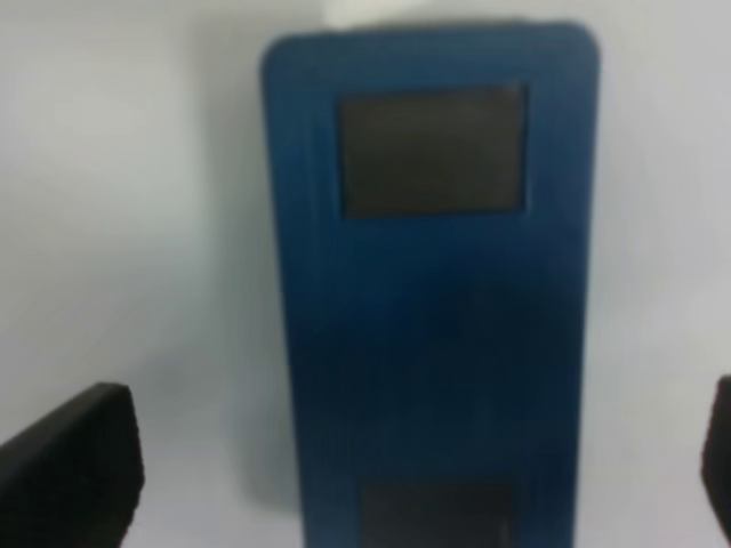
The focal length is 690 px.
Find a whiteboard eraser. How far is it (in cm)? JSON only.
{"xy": [432, 297], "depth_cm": 12.3}
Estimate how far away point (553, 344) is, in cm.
12.5
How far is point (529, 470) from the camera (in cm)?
13.1
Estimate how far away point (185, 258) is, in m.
0.145
